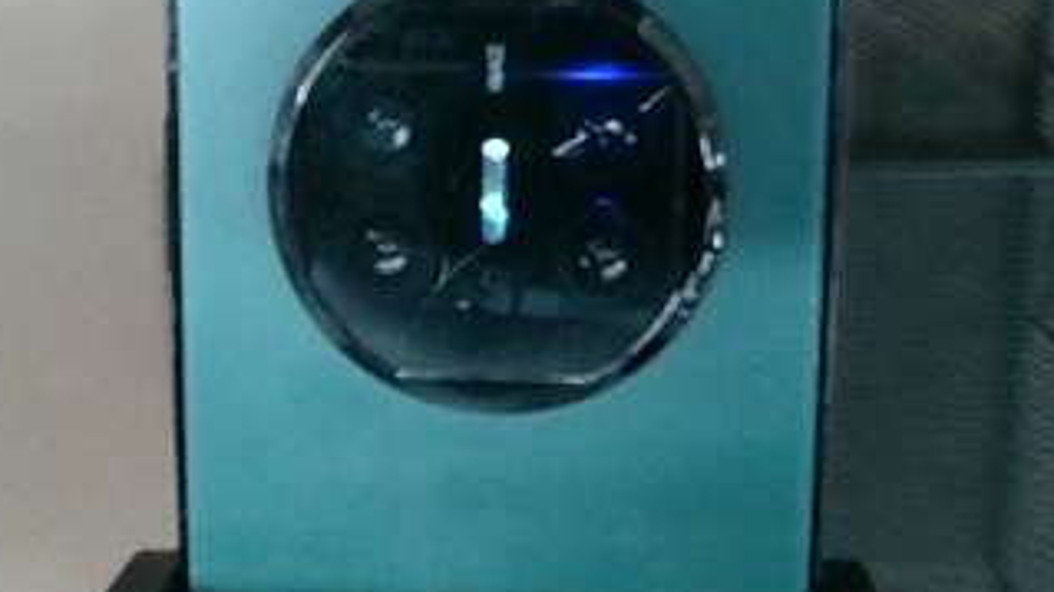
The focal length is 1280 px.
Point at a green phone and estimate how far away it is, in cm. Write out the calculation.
Pixel: (507, 157)
Edge pixels: (180, 416), (817, 416)
Apparent span = 817 - 180 = 637 px
Real span ≈ 6.9 cm
Distance from the camera = focal length · real span / apparent span = 1280 · 6.9 / 637 = 13.9 cm
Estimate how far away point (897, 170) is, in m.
0.290
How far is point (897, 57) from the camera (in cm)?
42.7
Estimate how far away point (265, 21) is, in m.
0.134
